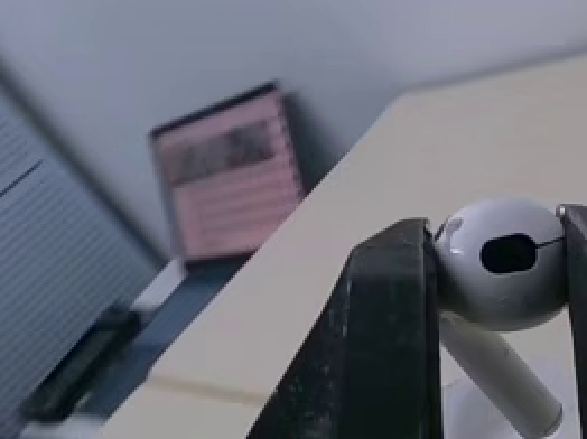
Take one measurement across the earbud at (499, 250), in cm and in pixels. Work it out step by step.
Actual span ≈ 1.5 cm
Edge pixels: (497, 198), (503, 330)
Span in pixels = √((503 - 497)² + (330 - 198)²) = 132 px
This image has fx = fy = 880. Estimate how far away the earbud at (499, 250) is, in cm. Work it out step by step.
Depth = focal length · actual span / span in pixels = 880 · 1.5 / 132 = 10.0 cm
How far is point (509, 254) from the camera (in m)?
0.099
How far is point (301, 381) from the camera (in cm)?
7.3
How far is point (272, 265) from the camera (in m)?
0.756
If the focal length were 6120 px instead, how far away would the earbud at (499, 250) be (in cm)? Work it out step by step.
Depth = focal length · actual span / span in pixels = 6120 · 1.5 / 132 = 69.5 cm
